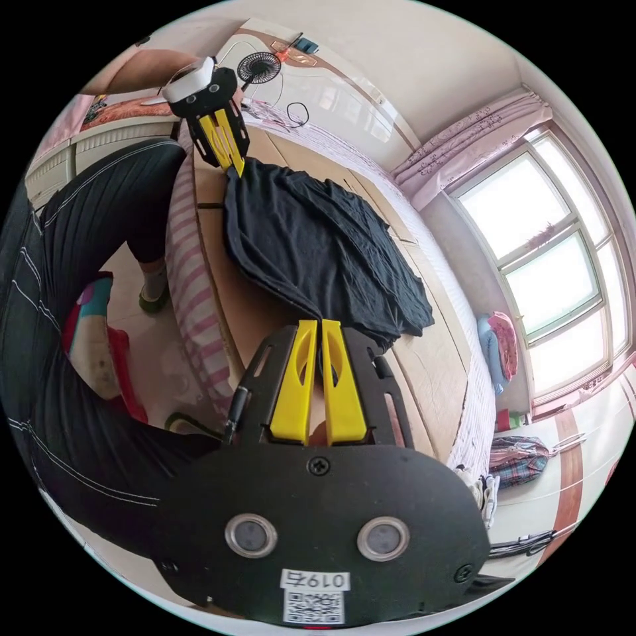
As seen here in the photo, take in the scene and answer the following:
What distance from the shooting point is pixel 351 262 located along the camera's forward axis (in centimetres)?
43.6

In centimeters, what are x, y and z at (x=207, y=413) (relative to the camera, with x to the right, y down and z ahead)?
(-48.7, 38.9, 66.5)

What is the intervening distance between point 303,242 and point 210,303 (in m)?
0.228

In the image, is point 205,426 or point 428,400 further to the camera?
point 205,426

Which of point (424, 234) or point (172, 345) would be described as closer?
point (172, 345)

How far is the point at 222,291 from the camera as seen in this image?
24.3cm

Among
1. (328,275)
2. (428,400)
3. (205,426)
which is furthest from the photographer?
(205,426)

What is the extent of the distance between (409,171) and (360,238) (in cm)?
276.6

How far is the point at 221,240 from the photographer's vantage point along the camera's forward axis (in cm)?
27.6

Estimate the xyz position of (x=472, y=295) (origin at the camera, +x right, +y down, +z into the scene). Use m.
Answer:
(2.223, -0.396, 2.158)

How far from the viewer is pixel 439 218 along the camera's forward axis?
7.074 feet

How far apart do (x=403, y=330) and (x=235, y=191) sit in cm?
52.5

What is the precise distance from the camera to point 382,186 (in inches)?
57.37

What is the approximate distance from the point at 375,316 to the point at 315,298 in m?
0.148

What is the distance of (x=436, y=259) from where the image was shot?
1543 millimetres

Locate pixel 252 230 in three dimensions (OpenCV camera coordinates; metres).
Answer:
(-0.126, -0.173, 0.310)

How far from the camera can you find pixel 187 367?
684 millimetres

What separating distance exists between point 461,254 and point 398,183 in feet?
4.657

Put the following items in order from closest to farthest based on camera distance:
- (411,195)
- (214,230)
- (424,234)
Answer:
1. (214,230)
2. (424,234)
3. (411,195)

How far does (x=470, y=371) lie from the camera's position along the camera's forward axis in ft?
2.988

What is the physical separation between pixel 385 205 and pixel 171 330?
1459 millimetres

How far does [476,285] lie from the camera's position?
2087 mm

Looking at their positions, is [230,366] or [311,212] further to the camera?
[311,212]
